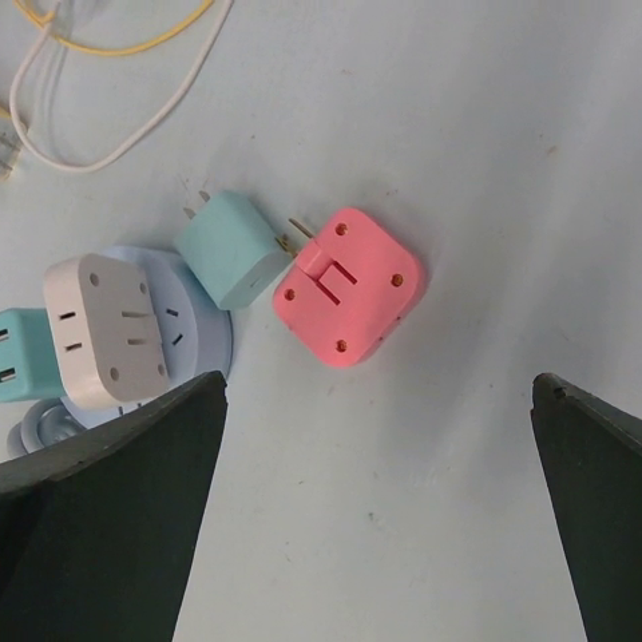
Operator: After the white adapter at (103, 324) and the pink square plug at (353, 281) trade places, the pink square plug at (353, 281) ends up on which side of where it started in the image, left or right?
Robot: Left.
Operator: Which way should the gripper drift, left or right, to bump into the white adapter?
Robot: Left.
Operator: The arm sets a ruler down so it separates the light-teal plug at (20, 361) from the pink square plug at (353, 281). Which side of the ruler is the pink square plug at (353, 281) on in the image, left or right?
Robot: Right.
